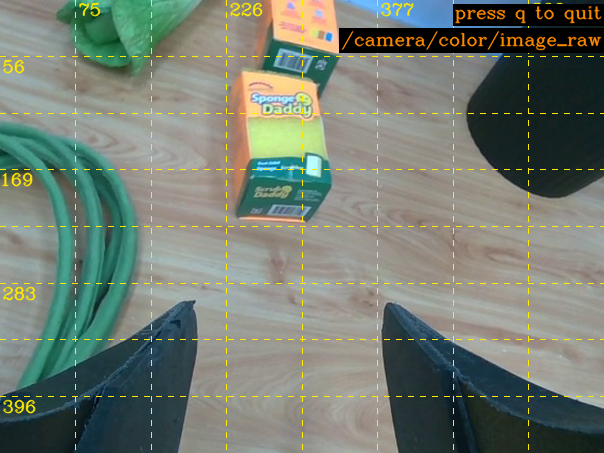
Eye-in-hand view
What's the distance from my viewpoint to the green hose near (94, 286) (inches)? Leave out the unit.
12.6
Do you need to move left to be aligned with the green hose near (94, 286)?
Yep.
